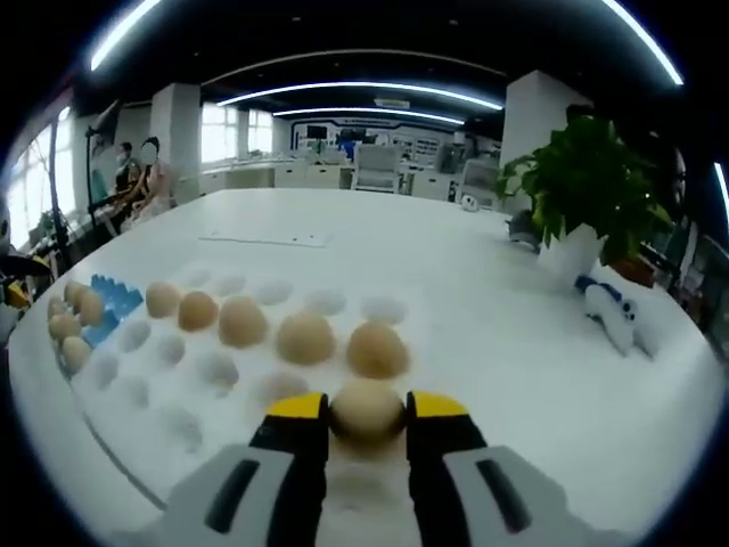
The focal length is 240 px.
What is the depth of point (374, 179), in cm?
231.3
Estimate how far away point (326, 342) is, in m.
0.15
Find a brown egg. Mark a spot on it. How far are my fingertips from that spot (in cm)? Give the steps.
Where the fingertips would meet: at (387, 378), depth ≈ 12.8 cm
Brown egg: at (376, 350), depth ≈ 14.4 cm
Ahead = object depth - fingertip depth = 14.4 - 12.8 = 1.6 cm
Right of the fingertips ≈ -0.6 cm
Down from the fingertips ≈ -1.2 cm
Total distance = √(ahead² + right² + down²) = √(1.6² + (-0.6)² + (-1.2)²) = 2.1 cm
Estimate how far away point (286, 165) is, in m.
2.36
